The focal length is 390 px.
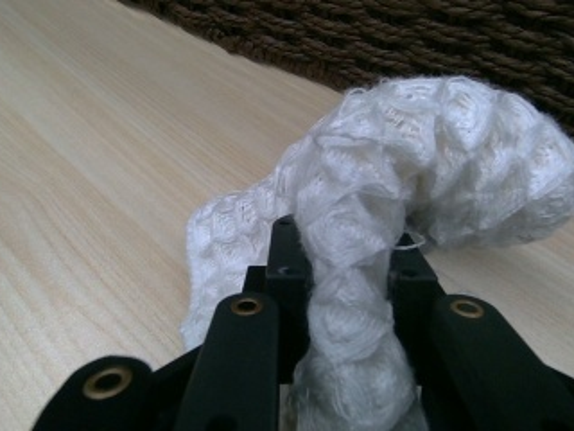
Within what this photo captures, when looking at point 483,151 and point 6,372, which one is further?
point 6,372

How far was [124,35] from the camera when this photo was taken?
21.9 centimetres

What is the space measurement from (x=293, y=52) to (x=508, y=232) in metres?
0.141

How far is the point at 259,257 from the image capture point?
0.350ft

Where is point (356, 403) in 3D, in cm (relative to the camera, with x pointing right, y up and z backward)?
(1.2, -3.3, -6.9)

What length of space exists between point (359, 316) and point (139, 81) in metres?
0.178

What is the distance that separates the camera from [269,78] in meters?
0.202

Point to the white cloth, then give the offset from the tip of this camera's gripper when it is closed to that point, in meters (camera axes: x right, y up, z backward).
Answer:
(417,169), offset (0.016, 0.018, 0.032)

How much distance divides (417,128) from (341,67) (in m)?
0.117

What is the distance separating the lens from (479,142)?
0.256ft

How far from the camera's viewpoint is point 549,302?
0.140m

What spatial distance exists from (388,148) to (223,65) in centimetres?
15.3

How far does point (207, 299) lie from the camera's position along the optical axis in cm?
10.8

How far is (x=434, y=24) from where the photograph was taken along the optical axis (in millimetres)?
150

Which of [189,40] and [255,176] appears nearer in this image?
[255,176]

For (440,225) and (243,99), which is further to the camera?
(243,99)

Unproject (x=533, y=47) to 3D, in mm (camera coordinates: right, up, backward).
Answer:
(91, 62, -140)

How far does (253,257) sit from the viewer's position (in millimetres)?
108
